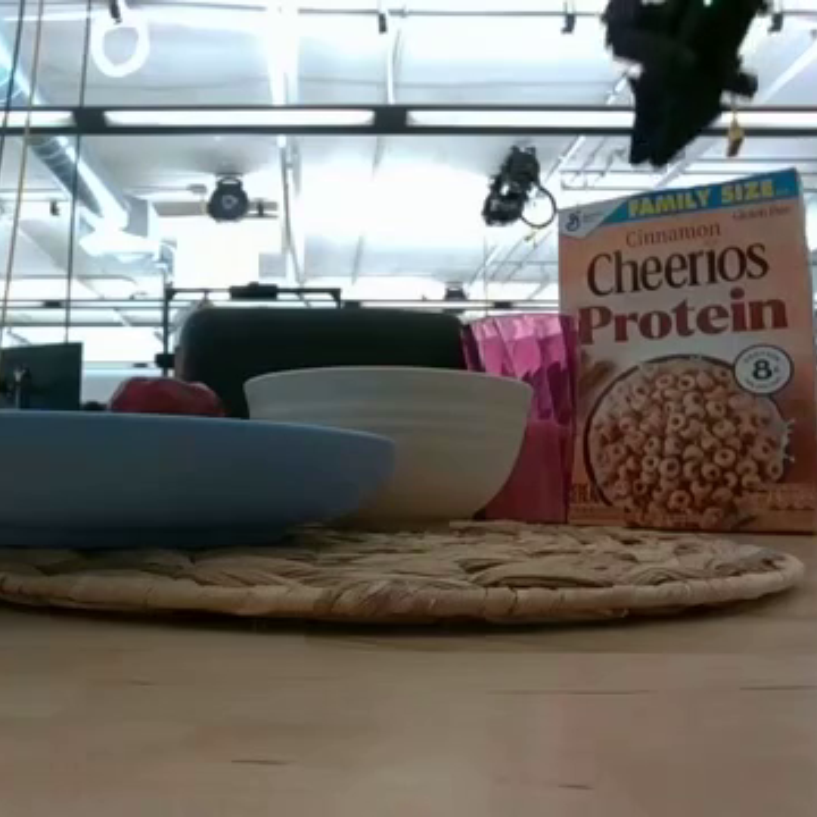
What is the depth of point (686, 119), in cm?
65.4
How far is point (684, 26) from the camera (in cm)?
59.6
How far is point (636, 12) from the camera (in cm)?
60.7
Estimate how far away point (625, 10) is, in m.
0.612
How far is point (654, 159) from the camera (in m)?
0.674
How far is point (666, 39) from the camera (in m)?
0.547
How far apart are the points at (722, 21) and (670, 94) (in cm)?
6.1
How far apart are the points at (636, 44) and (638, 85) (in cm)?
5.7
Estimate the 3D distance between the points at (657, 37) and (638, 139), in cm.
9.5
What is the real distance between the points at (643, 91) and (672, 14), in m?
0.062
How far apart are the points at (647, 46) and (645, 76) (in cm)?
4.1
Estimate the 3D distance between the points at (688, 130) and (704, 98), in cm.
2.7
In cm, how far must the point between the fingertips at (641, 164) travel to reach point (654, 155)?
2.4
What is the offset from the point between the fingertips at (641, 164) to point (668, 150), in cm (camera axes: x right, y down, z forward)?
2.6, -1.3, 0.3
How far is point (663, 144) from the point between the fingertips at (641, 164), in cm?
3.1
